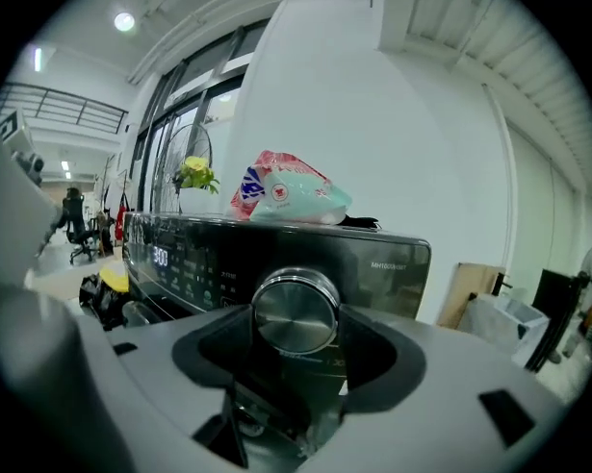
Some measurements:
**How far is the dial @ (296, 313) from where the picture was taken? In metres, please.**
It's about 0.090 m away.

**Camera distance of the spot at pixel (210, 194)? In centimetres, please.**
I'd estimate 37.7 cm.

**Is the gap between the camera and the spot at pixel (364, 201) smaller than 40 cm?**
No

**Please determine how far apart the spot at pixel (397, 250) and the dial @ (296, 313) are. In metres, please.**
Somewhere around 0.085 m.

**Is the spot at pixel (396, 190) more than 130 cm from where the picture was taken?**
No

